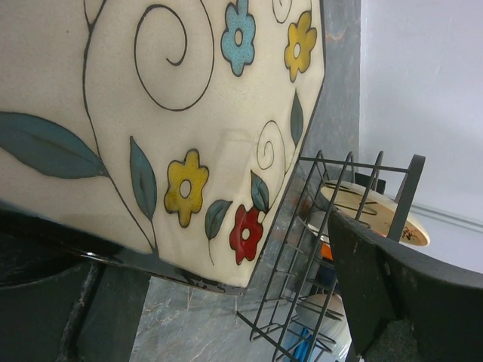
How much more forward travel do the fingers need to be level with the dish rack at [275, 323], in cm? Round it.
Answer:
4 centimeters
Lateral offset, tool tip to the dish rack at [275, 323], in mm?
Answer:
48 millimeters to the right
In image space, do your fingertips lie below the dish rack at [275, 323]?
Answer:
no
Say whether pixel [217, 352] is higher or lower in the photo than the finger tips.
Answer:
lower
